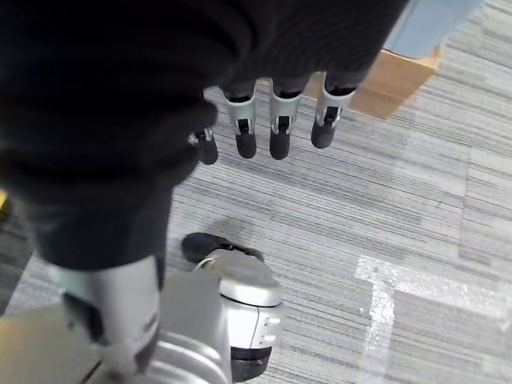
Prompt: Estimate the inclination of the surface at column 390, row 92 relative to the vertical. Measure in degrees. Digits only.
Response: 4

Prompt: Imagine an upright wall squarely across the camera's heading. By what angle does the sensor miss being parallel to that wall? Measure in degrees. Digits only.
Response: 75

